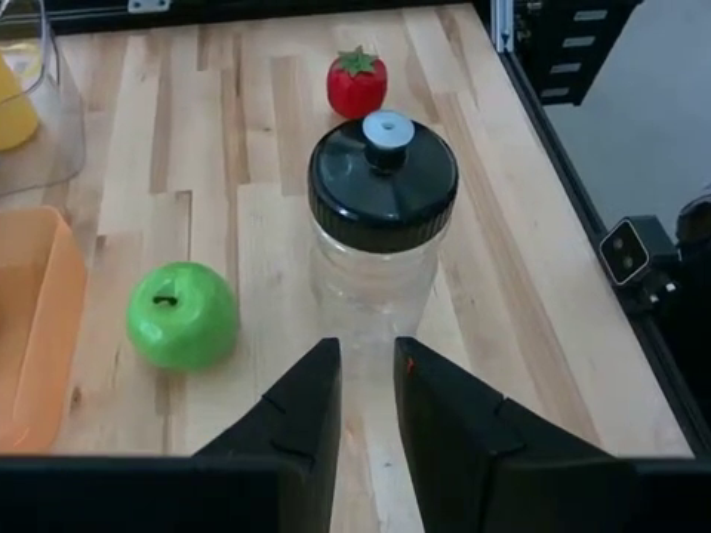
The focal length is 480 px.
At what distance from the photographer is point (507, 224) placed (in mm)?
455

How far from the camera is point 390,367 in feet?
1.233

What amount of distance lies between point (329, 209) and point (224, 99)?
0.392 meters

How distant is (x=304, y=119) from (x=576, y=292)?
321 millimetres

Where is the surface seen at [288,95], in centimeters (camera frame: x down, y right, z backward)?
(-19.3, -7.7, -54.0)

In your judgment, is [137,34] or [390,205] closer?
[390,205]

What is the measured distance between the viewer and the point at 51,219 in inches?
14.45

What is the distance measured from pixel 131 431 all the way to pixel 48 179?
282 millimetres

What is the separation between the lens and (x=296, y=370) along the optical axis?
85 mm

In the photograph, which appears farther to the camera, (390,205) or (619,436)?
(619,436)

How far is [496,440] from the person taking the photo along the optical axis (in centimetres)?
6.3

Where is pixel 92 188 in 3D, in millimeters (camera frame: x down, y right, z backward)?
(-77, -261, -458)

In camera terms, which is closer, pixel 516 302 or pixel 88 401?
pixel 88 401

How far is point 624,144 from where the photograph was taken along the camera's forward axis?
5.734ft

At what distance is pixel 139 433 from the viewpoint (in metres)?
0.340

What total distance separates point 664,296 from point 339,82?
1.128 ft

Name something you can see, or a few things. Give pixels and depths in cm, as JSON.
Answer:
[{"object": "black lid", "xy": [382, 169], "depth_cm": 20.4}, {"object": "small red strawberry", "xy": [356, 82], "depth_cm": 47.5}]

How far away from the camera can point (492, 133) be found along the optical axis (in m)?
0.519
